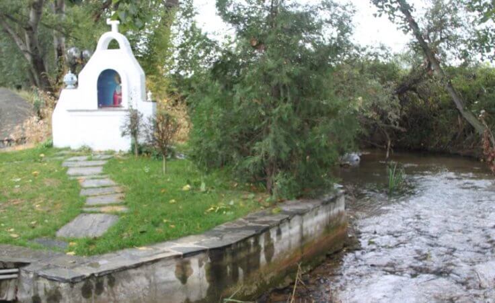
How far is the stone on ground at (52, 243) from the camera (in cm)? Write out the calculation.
Opposite edges: (32, 240), (68, 246)
True size: about 38.9 cm
Size in the image = sqrt((68 - 32)^2 + (246 - 240)^2) = 36 px
Focal length: about 500 px
Depth = focal length * true size / size in the image = 500 * 38.9 / 36 = 540.3 cm
